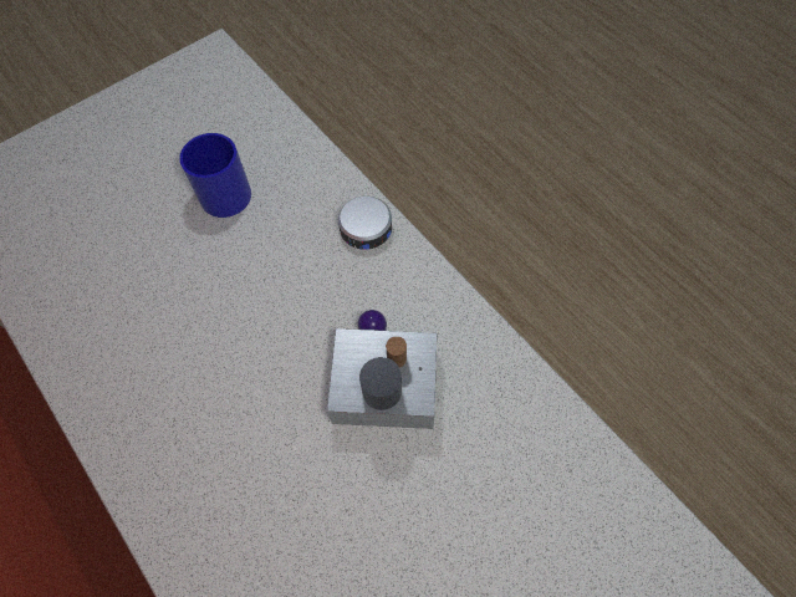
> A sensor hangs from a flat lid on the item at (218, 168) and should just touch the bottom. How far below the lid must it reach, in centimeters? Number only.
10.3
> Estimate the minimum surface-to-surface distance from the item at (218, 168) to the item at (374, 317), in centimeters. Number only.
28.9
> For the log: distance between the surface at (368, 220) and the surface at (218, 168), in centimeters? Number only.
27.8
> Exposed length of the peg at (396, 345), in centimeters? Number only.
4.4
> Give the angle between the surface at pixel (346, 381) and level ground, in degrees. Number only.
0
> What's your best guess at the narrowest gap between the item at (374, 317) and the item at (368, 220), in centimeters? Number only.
11.8
